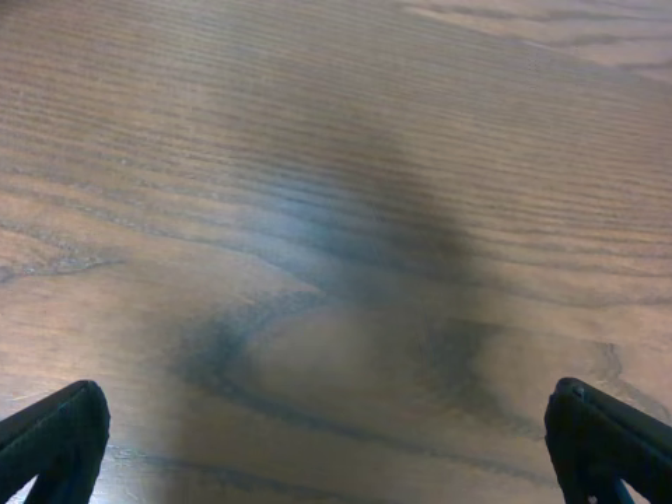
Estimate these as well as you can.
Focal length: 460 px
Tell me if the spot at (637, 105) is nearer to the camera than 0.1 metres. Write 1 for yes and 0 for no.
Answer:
0
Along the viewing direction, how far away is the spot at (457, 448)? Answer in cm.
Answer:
About 17.4 centimetres
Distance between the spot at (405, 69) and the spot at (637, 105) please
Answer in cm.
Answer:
About 14.9 centimetres
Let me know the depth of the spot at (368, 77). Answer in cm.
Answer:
About 23.4 centimetres
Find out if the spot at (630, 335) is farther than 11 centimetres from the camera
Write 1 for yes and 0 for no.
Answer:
1
